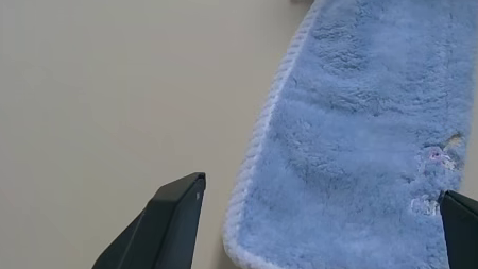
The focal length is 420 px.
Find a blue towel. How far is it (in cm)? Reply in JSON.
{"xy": [358, 146], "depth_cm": 22.2}
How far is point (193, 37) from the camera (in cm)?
29.4
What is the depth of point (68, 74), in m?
0.285
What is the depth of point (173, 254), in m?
0.096
